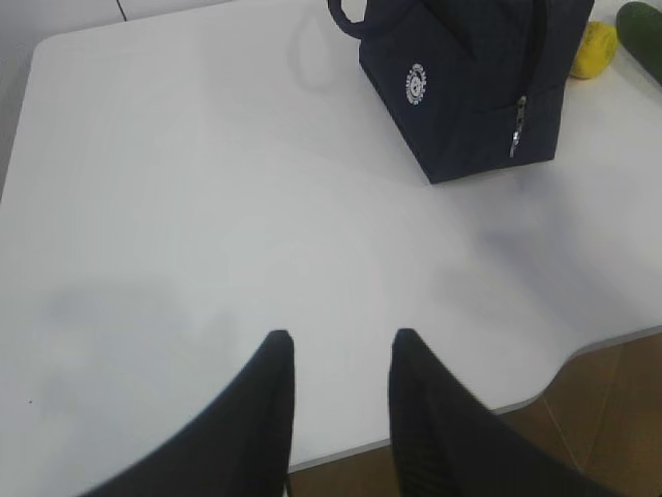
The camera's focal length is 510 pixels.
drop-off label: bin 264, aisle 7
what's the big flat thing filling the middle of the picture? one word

table

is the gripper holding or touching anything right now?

nothing, it's empty

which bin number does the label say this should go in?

the label says it goes in bin 264.

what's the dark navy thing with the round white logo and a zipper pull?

it's a fabric bag with a handle.

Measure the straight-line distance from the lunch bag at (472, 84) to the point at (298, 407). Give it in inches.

I get 10.5 inches.

